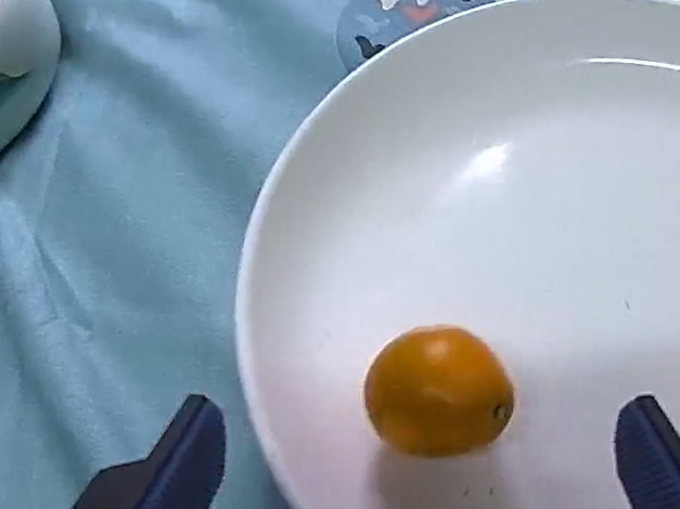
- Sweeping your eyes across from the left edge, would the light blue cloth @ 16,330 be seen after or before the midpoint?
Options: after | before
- before
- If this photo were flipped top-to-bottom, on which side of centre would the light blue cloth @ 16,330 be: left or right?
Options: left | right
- left
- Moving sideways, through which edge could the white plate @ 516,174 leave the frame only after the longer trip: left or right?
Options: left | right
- left
